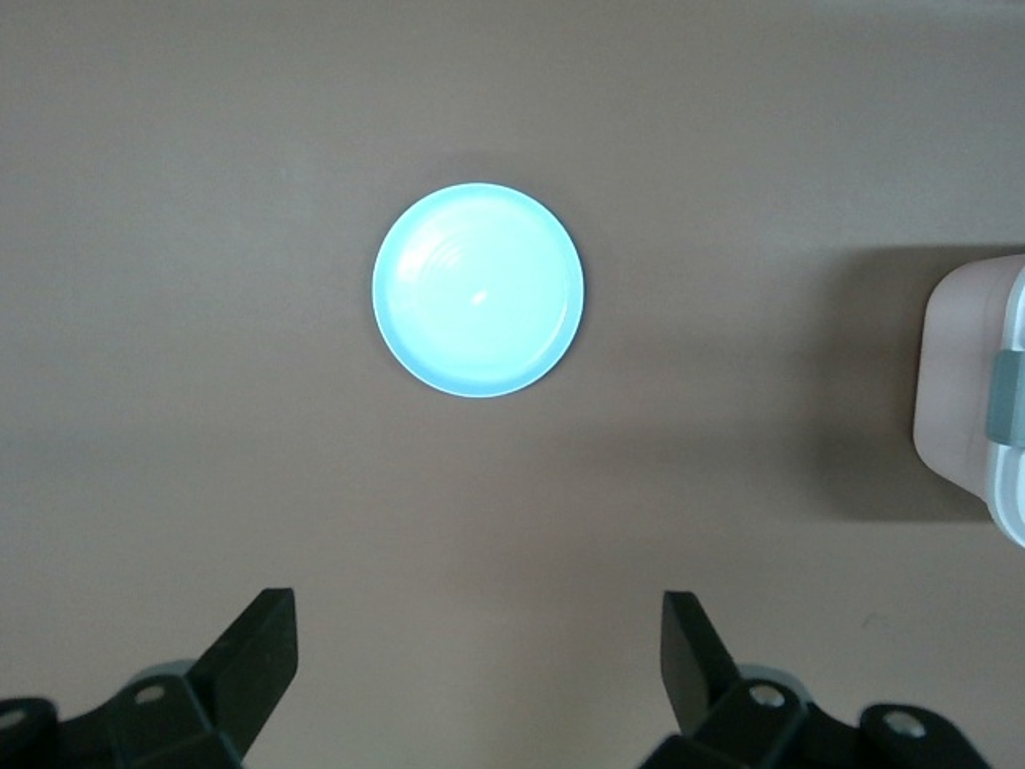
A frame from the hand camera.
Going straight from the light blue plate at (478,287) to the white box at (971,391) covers 15.9 inches.
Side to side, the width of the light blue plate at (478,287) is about 7.3 inches.
